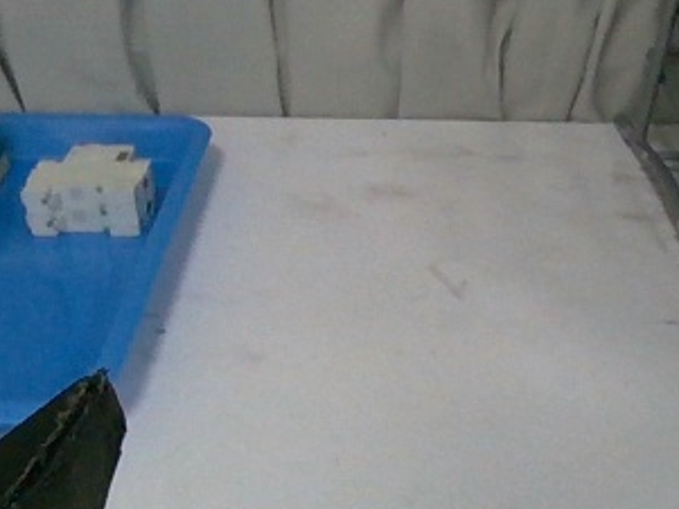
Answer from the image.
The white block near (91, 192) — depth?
about 23 inches
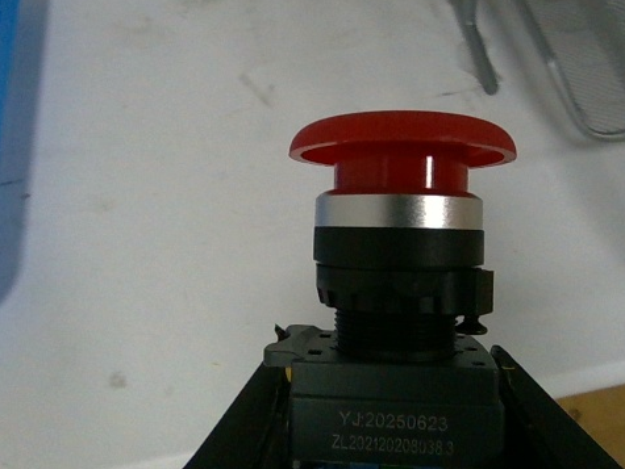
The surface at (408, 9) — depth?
about 16 inches
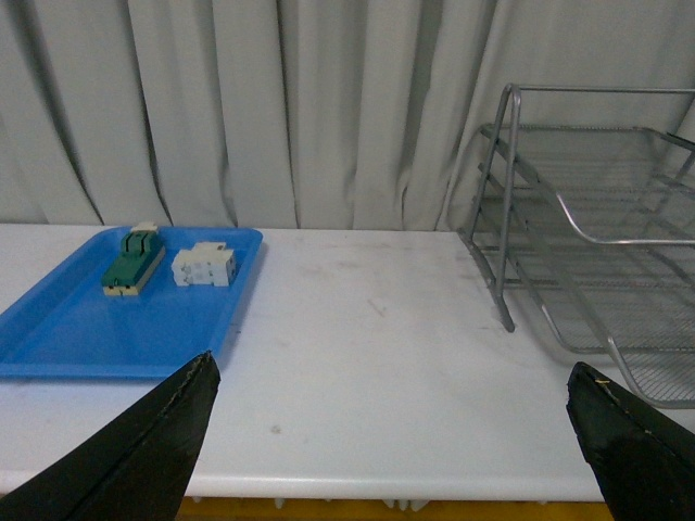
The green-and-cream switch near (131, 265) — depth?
about 23 inches
